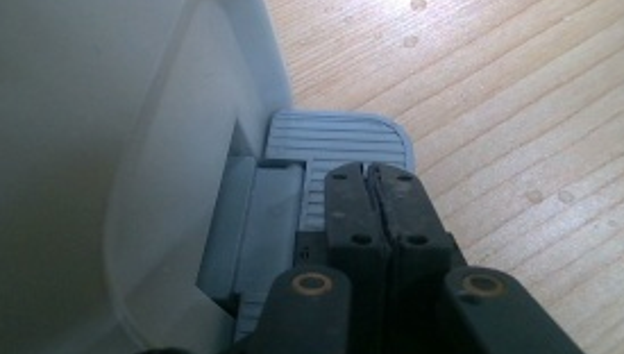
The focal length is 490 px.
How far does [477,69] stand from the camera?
15.1 centimetres

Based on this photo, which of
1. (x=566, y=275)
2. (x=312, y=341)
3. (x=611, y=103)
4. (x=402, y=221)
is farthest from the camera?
(x=611, y=103)

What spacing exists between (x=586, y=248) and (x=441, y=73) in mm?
66

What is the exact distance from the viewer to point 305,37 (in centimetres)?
17.2

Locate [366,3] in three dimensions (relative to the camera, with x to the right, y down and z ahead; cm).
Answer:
(2.0, -6.2, 17.6)

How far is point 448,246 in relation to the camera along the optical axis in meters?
0.073

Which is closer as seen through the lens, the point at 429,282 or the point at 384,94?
the point at 429,282

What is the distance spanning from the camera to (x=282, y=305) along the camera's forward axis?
65 mm

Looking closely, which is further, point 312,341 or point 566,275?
point 566,275

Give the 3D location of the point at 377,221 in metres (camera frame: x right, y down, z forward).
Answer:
(0.011, 0.007, 0.082)

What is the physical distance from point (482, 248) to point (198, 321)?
7.3cm

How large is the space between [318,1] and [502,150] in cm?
8.9

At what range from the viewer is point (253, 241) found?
0.096 meters

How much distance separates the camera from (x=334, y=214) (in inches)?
3.26

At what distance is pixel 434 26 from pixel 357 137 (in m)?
0.068

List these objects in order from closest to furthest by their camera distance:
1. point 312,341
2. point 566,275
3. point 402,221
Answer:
1. point 312,341
2. point 402,221
3. point 566,275

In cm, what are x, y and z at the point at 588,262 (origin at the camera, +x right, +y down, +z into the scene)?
(6.5, 2.0, 11.5)

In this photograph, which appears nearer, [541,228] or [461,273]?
[461,273]

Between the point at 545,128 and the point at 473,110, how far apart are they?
2.0 cm

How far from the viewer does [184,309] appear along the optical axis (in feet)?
0.257

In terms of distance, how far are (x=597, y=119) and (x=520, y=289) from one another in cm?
8.9

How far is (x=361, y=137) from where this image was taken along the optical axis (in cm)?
12.0

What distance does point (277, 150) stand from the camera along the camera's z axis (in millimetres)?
115
